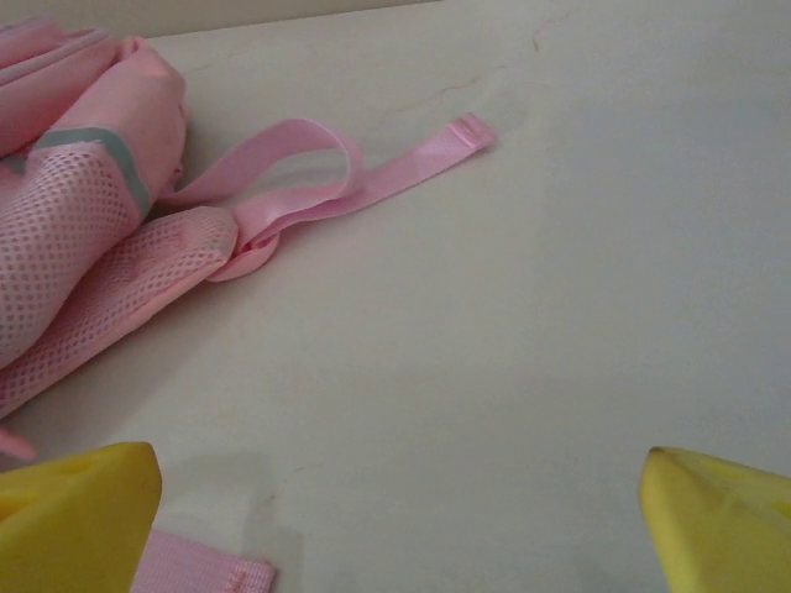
The arm brings its fingertips to the loose pink strap seen at (360, 173) by translating the gripper 19 millimeters left, 20 millimeters up and 168 millimeters forward.
Along the gripper's pointing direction, the backpack seen at (74, 210) lies ahead of the fingertips by 108 millimeters.
Compared with the jaws, the backpack seen at (74, 210) is off to the left.
